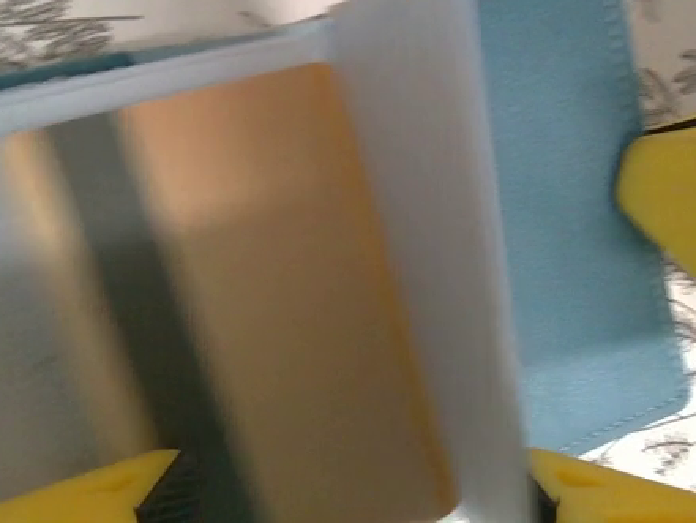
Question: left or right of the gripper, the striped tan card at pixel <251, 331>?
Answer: Left!

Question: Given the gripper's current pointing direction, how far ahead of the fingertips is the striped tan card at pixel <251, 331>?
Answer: 0.027 m forward.

